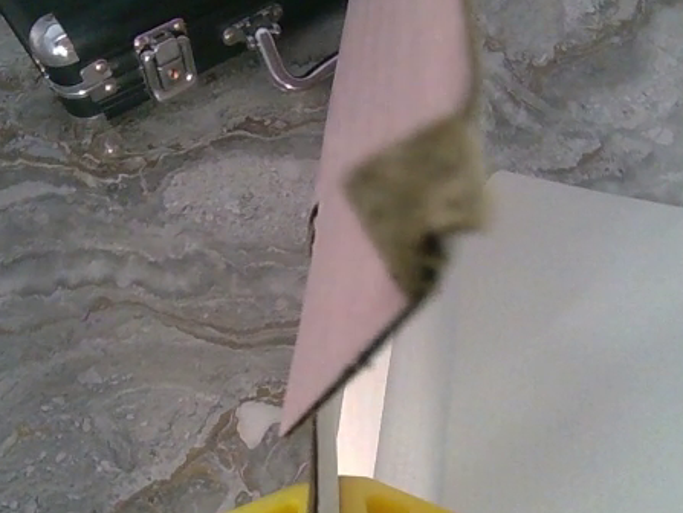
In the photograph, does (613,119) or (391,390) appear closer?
(391,390)

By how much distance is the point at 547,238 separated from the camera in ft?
0.960

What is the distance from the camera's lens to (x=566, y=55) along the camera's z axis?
0.350 meters

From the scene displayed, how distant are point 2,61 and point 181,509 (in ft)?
0.862

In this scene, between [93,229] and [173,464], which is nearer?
[173,464]

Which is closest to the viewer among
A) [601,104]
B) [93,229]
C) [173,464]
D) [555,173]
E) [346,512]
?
[346,512]

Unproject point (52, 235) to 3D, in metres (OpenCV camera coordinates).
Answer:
(-0.139, -0.010, 0.283)

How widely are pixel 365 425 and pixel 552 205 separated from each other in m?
0.146

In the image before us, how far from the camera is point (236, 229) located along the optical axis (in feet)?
0.951

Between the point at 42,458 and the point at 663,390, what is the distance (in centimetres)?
26.5

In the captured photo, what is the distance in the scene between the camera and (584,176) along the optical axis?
0.313 metres

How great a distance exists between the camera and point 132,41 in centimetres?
27.5

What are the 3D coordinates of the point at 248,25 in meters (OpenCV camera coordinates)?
(-0.047, -0.116, 0.306)

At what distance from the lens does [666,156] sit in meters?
0.321

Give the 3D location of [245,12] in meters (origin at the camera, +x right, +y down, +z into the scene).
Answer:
(-0.048, -0.121, 0.304)

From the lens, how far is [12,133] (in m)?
0.309

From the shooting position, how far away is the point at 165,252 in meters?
0.282

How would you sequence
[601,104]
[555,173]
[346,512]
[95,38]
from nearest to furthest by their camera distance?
[346,512] → [95,38] → [555,173] → [601,104]

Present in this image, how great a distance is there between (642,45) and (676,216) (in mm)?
114

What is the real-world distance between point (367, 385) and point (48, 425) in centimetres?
13.6

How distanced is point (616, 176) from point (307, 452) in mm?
209

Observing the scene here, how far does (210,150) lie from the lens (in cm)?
31.0

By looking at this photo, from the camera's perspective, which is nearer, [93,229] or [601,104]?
[93,229]
